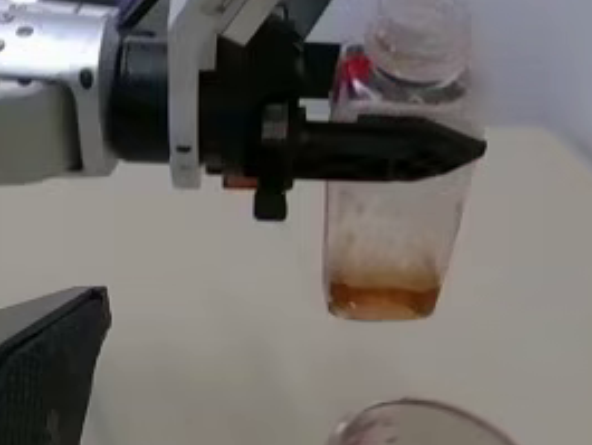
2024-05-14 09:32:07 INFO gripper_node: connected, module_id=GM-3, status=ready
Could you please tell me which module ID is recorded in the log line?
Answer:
GM-3
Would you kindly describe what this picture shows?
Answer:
A robotic gripper with black fingers is holding a clear bottle with a little brown liquid in the bottom above a pale surface, with the rim of a clear round object visible below.
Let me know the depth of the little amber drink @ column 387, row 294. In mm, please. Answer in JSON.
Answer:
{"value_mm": 385}
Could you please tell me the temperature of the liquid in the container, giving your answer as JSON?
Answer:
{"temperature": null, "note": "The photo cannot show the liquid's temperature, so I can't tell."}
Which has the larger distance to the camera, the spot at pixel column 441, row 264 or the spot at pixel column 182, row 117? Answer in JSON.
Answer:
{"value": "spot at pixel column 441, row 264"}
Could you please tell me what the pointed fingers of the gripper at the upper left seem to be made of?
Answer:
Black plastic, it seems
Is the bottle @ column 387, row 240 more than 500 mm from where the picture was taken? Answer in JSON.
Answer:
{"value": false}
